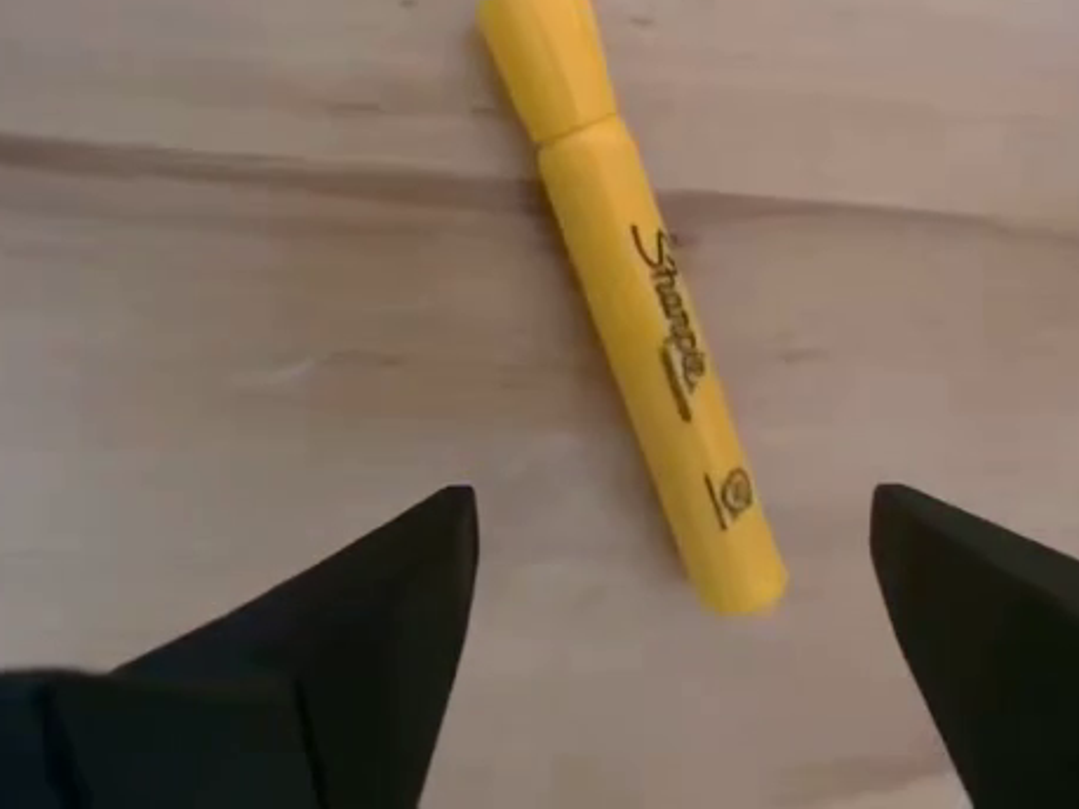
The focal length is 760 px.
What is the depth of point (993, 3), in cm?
16.2
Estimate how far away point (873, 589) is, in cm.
18.2
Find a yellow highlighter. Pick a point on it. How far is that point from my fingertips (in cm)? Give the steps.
Where the fingertips would meet: pixel (683, 526), depth ≈ 11.0 cm
Yellow highlighter: pixel (537, 10), depth ≈ 11.9 cm
Forward = object depth - fingertip depth = 11.9 - 11.0 = 0.9 cm
Right of the fingertips ≈ -2.2 cm
Down from the fingertips ≈ -7.9 cm
Total distance = sqrt(forward^2 + right^2 + down^2) = sqrt(0.9^2 + (-2.2)^2 + (-7.9)^2) = 8.2 cm
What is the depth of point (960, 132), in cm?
16.6
